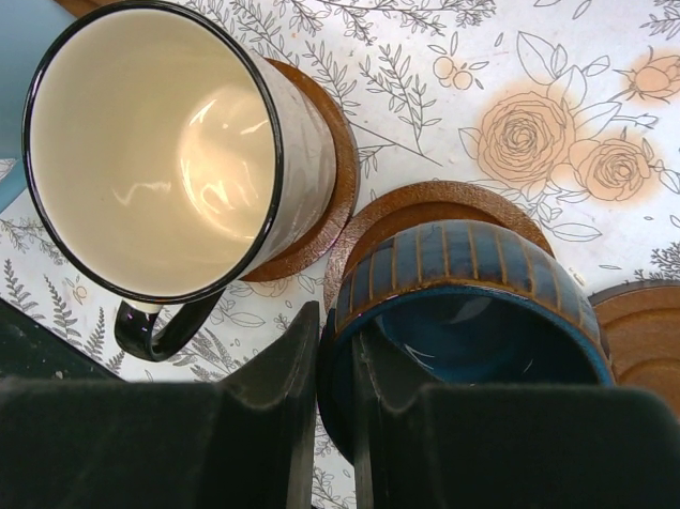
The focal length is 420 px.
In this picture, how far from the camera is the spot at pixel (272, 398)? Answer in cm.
It's 6.7 cm away.

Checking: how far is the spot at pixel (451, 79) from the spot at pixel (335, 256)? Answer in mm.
approx 98 mm

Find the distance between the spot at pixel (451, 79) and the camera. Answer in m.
0.190 m from the camera.

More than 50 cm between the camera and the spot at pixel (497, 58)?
nope

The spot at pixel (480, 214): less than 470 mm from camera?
yep

